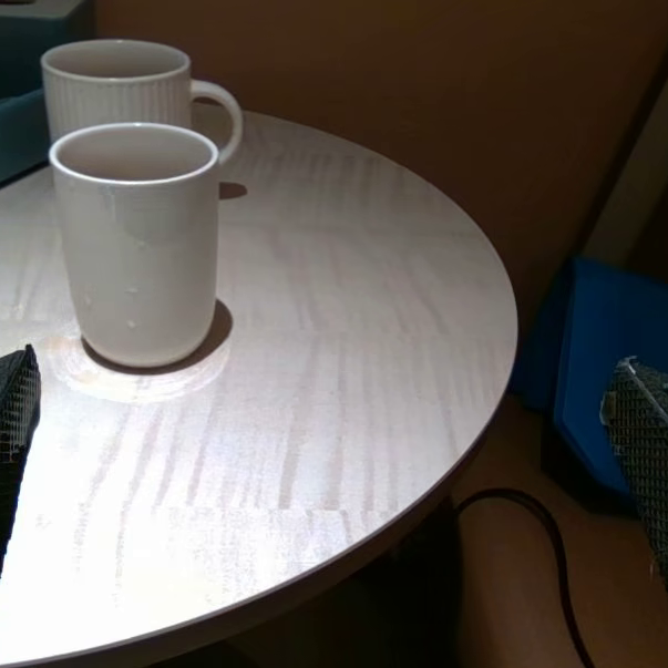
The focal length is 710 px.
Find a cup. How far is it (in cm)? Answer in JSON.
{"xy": [137, 244], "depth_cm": 29.7}
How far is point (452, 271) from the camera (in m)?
0.434
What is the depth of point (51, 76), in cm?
41.6
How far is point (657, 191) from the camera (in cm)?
71.5
